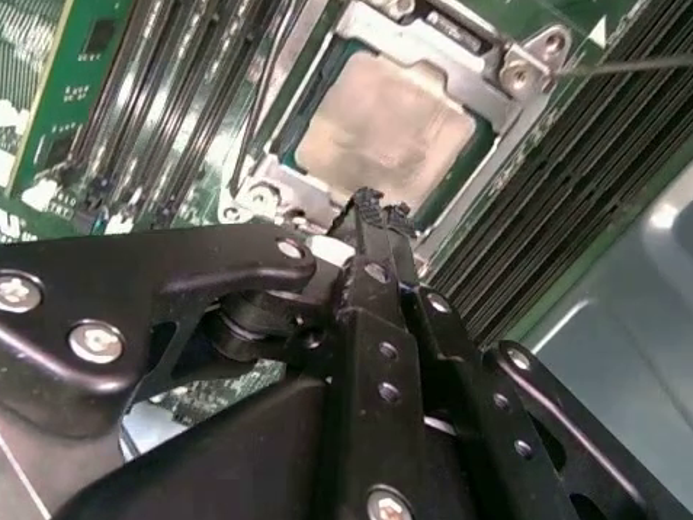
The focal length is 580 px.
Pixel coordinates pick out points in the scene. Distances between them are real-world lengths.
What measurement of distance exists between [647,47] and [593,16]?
19 mm

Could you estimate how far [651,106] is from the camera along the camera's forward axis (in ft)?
0.570

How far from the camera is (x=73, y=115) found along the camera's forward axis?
153 mm

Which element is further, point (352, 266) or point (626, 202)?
point (626, 202)

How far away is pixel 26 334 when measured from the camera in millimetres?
64

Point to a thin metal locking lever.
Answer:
(680, 58)

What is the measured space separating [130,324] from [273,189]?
0.108 meters

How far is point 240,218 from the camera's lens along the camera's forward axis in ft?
0.619

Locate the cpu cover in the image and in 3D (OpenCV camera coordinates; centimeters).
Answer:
(438, 18), at (2.4, -6.5, 15.6)

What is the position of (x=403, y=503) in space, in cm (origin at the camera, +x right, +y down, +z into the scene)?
(0.6, 2.7, 6.4)

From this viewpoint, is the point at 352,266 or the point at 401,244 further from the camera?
the point at 401,244

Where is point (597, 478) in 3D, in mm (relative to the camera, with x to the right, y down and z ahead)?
(43, 38, 99)

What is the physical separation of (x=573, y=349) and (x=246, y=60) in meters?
0.142

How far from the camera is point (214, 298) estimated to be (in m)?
0.097

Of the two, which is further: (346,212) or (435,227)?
(435,227)

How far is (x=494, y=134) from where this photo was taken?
17.3 cm

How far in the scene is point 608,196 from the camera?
0.190m

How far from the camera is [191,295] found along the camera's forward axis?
90 millimetres

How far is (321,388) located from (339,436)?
0.015 meters
